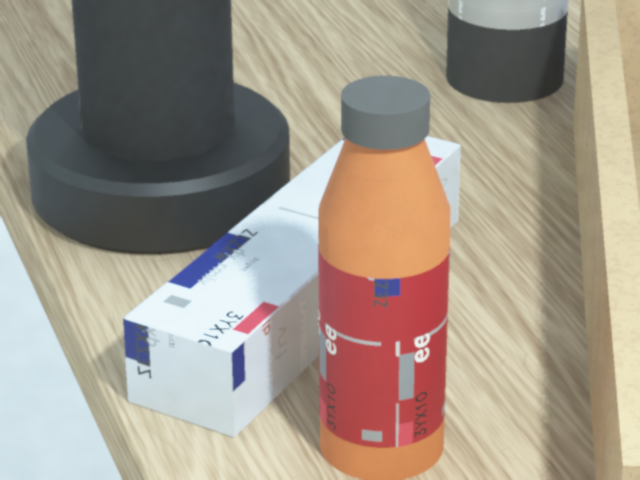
Q: From this vantage point, how far off is the bottle @ (383, 287)? Reply in plain English.
A: Its depth is about 66.9 centimeters.
Q: For this image, determine the depth of the surface at (187, 297). Reply in plain English.
A: I'd say 74.6 centimeters.
Q: At what distance from the camera does the surface at (374, 119) appear? Reply in plain English.
A: About 64.7 centimeters.
Q: What's the distance from my viewpoint to the surface at (250, 111)? Reply in plain English.
A: Maybe 89.3 centimeters.
Q: camera-to-surface at (29, 384) minus camera-to-surface at (175, 430)? Reply in plain English.
A: The surface at (29, 384) is farther by 150.6 centimeters.
Q: Distance of the surface at (590, 406) from the lens? Reply in plain English.
A: About 75.0 centimeters.
